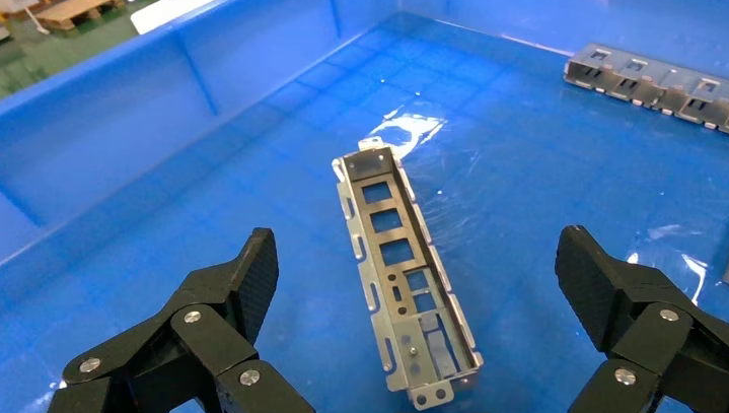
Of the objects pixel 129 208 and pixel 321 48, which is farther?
pixel 321 48

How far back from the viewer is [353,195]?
0.21 meters

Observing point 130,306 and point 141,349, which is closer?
point 141,349

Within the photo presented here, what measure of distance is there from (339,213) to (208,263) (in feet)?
0.23

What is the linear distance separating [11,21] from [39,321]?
14.974ft

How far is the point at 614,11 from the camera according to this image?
263 millimetres

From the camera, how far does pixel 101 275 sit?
0.23m

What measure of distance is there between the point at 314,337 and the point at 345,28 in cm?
24.4

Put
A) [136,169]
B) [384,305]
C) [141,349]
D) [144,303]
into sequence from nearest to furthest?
[141,349]
[384,305]
[144,303]
[136,169]

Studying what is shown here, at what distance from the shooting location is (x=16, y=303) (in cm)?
22.5

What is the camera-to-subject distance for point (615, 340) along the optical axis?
0.12 meters

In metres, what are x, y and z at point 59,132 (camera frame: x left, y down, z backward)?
(0.157, -0.038, -0.236)

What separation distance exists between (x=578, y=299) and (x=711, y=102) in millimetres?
172

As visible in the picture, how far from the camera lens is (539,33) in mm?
301

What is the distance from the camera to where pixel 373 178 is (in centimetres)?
22.6

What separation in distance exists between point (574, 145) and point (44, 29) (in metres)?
4.32

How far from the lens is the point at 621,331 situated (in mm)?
114

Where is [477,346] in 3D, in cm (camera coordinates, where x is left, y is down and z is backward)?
(-4.6, 5.7, -17.5)

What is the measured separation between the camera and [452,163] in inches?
9.65

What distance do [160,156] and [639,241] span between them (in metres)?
0.27

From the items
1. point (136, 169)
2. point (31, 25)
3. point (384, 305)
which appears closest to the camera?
point (384, 305)

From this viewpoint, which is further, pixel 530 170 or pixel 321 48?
pixel 321 48

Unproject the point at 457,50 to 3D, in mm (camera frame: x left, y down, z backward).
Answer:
(-68, -113, -318)
